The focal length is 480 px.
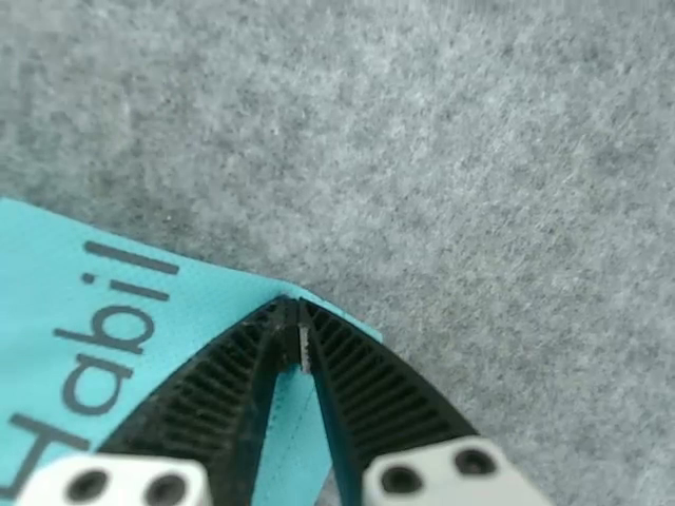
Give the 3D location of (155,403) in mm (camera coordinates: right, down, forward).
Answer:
(-33, 29, 90)

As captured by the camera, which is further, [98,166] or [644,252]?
[644,252]

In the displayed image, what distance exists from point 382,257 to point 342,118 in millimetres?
37

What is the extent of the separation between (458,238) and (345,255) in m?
0.031

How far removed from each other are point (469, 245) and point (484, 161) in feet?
0.074

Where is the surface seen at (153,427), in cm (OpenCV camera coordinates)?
(-3.1, 3.2, 8.5)

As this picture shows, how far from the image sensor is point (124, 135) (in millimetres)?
110

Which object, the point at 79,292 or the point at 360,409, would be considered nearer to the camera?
the point at 360,409

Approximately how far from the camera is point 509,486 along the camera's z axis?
0.072 m

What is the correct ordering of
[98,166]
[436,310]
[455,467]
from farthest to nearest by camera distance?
[436,310] → [98,166] → [455,467]

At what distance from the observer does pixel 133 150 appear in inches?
4.35

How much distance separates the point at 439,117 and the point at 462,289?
0.155ft

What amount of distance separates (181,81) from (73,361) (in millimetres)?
70

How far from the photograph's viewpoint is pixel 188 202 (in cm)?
11.5

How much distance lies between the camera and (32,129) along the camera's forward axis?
0.106m

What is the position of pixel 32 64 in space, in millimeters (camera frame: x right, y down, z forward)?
(-64, -39, 103)

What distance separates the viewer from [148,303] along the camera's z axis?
0.115m

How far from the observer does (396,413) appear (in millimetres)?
89

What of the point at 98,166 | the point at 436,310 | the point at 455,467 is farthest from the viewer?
the point at 436,310

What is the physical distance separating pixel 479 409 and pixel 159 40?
13.0 cm

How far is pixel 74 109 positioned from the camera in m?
0.107

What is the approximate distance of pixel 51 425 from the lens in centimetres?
11.7
